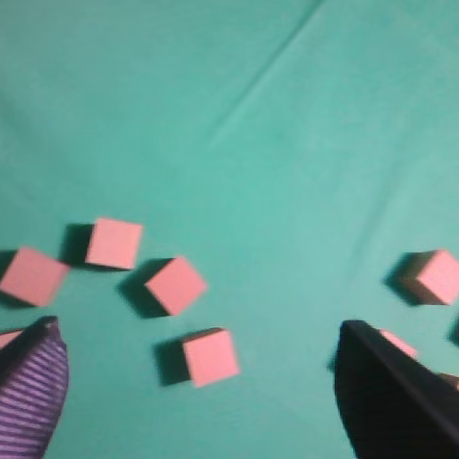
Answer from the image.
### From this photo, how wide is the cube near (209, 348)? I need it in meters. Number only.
0.031

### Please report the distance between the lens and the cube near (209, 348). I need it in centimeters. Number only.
30.9

